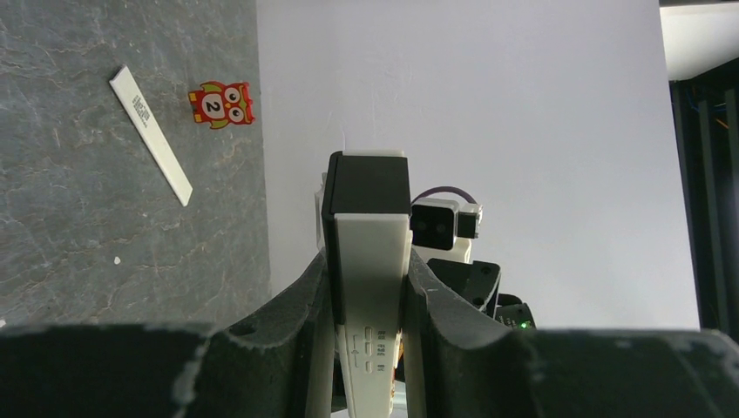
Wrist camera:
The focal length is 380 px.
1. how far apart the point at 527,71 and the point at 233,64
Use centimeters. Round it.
63 cm.
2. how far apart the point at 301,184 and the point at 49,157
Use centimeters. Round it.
59 cm.
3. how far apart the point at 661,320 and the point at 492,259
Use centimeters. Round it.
40 cm.
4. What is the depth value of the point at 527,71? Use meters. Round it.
0.84 m.
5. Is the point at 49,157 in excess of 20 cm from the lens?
Yes.
